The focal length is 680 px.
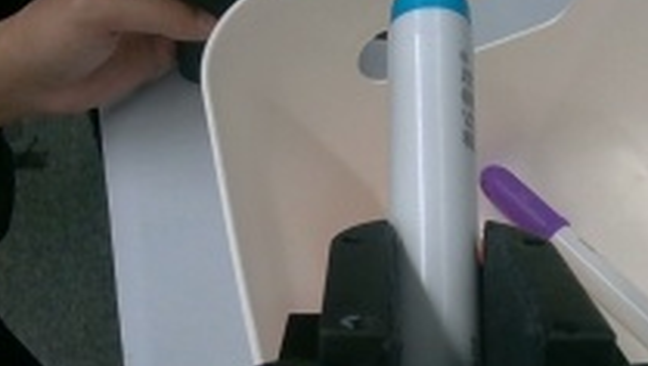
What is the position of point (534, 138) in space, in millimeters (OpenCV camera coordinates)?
(97, -21, 304)

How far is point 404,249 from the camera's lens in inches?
3.83

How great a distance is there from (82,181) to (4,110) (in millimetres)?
1003

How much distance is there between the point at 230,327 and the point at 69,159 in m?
1.136

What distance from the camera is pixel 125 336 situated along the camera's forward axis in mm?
328

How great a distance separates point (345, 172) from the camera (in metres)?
0.290

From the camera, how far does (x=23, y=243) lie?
1260 mm

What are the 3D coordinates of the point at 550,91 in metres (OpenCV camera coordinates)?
(0.097, -0.039, 0.286)

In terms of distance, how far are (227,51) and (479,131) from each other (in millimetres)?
130

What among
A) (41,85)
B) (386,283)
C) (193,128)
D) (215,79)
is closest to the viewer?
(386,283)

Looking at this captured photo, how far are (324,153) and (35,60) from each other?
0.158 metres

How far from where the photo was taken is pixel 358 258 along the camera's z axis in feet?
0.297

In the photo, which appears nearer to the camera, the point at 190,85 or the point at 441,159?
the point at 441,159

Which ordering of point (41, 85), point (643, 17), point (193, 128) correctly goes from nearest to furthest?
1. point (643, 17)
2. point (41, 85)
3. point (193, 128)

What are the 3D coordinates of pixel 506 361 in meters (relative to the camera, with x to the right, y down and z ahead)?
(0.023, 0.022, 0.082)

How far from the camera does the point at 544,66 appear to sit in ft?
0.899

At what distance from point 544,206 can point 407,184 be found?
20.6 centimetres

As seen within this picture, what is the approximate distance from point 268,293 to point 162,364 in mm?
166

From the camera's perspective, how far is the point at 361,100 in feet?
0.861

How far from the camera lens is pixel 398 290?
9.4 centimetres

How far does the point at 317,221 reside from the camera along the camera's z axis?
0.269 m

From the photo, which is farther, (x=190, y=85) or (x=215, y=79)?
(x=190, y=85)

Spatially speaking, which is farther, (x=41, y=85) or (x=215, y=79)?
(x=41, y=85)
